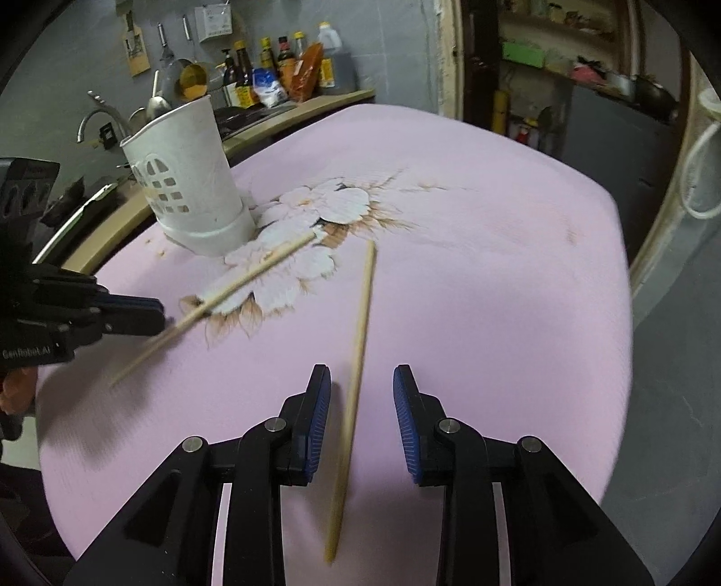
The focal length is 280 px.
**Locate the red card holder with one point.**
Not visible.

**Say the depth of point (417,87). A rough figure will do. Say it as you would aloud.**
Five hundred ninety millimetres.

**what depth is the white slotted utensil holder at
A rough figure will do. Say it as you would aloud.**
One hundred seventy-one millimetres.

